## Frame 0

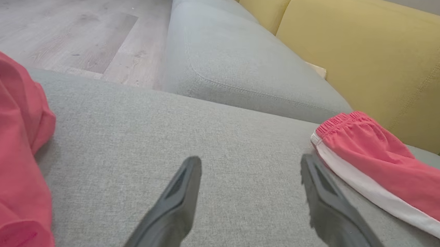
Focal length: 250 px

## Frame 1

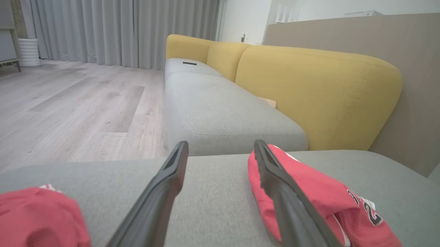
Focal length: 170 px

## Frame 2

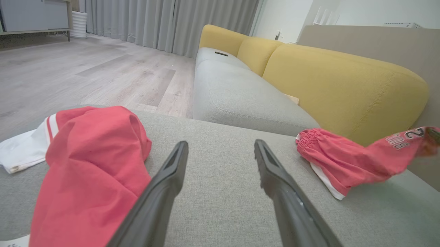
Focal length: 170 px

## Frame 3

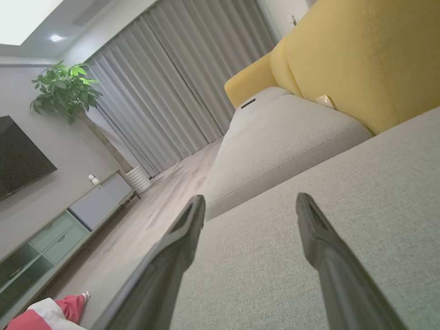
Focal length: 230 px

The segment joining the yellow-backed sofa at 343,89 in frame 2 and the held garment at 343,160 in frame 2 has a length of 25 inches.
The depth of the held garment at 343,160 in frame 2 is 12 inches.
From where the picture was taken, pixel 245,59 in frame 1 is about 57 inches away.
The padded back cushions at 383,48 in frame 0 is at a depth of 31 inches.
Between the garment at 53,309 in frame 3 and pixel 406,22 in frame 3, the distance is 34 inches.
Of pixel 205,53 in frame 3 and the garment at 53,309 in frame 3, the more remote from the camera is pixel 205,53 in frame 3.
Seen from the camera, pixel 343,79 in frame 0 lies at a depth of 36 inches.
